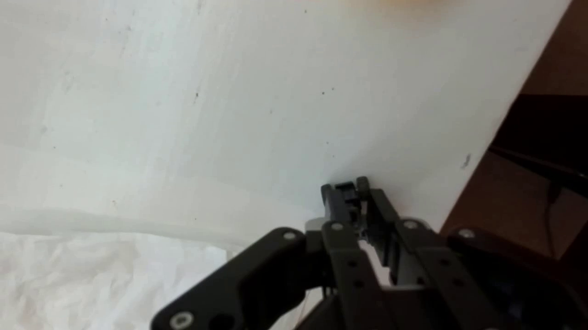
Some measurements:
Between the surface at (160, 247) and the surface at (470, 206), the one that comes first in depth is the surface at (160, 247).
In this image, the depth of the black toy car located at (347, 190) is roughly 0.17 meters.
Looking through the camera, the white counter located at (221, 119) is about 0.17 meters away.
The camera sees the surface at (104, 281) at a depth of 0.19 meters.
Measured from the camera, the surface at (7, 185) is 0.18 meters away.
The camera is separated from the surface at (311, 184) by 0.18 meters.
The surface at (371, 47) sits 0.16 meters from the camera.
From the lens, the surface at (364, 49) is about 0.16 meters away.
